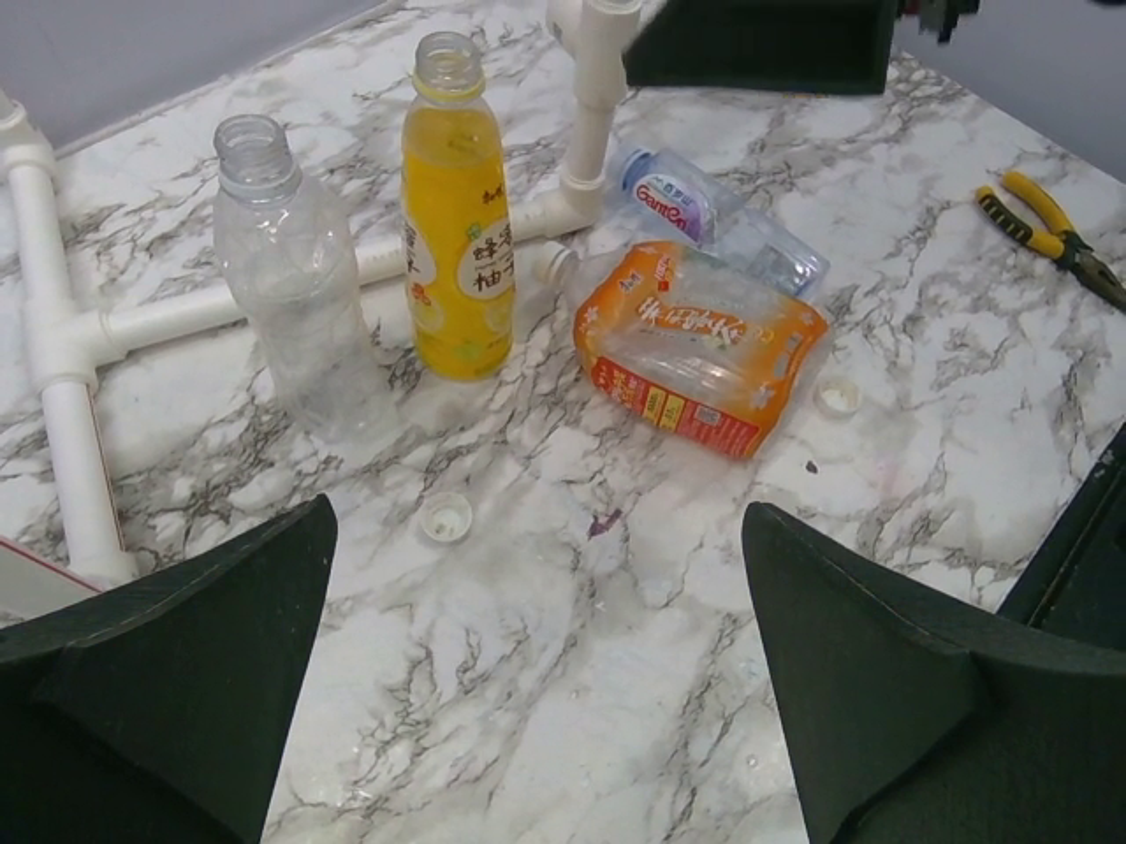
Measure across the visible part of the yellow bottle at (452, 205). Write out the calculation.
Physical size ≈ 5.3 cm
Opposite edges: (403, 209), (507, 202)
Apparent size = √((507 - 403)² + (209 - 202)²) = 104 px
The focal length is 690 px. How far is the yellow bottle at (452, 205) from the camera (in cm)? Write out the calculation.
Distance from the camera = focal length × physical size / apparent size = 690 × 5.3 / 104 = 35.2 cm
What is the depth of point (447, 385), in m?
0.46
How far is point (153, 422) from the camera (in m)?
0.43
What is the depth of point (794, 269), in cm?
47.9
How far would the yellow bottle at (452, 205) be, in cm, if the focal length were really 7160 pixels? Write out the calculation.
Distance from the camera = focal length × physical size / apparent size = 7160 × 5.3 / 104 = 364.9 cm
